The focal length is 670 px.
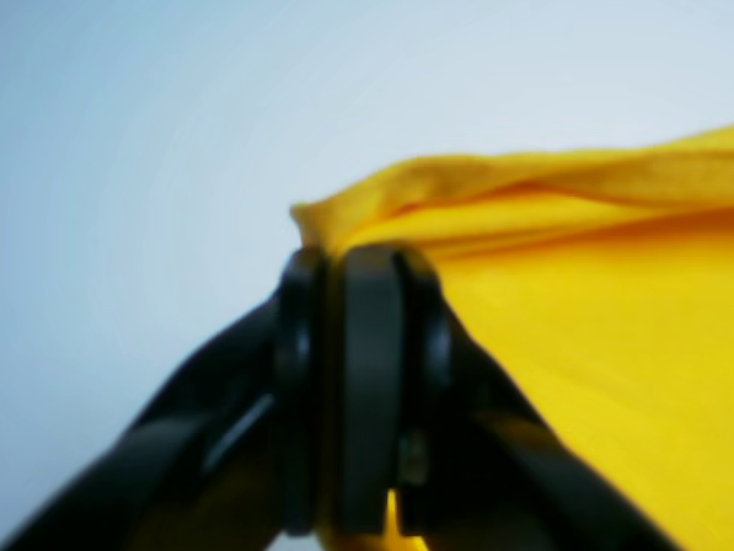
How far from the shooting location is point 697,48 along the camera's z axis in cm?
23.5

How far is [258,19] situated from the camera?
8.77 inches

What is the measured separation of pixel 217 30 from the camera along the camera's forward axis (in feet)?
0.724

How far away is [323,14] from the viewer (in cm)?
22.7

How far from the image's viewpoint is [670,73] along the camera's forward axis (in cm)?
23.3

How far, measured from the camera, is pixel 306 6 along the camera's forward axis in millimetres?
225
